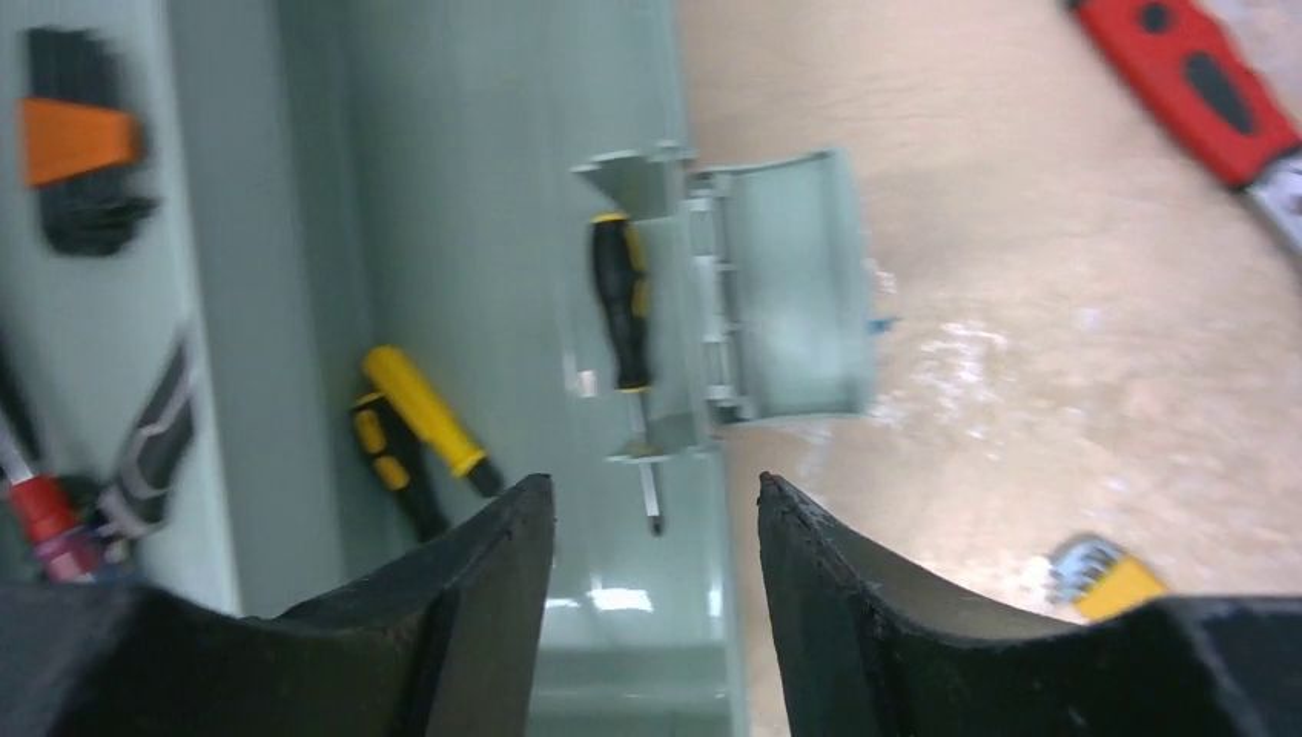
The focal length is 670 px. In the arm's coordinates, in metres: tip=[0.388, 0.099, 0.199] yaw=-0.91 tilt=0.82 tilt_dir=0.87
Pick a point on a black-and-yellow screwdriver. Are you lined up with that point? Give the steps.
Black-and-yellow screwdriver: pixel (616, 246)
Where the gripper would land if lowered vertically: (706, 454)
Error right in the picture: about -0.054 m
Error up in the picture: about 0.085 m
Picture right, in the arm's axes = (cos(yaw), sin(yaw)) = (cos(-0.91), sin(-0.91)) = (0.614, -0.790)
Picture up, in the arm's axes = (-sin(yaw), cos(yaw)) = (0.790, 0.614)
Move = error right * picture right + error up * picture up = -0.054 * (0.614, -0.790) + 0.085 * (0.790, 0.614) = (0.034, 0.095) m
Target = tip + move = (0.388, 0.099) + (0.034, 0.095) = (0.422, 0.194) m
Length of the move = sqrt(0.034^2 + 0.095^2) = 0.101 m
Lined up (within 0.02 m)? 0.101 >= 0.02, so no
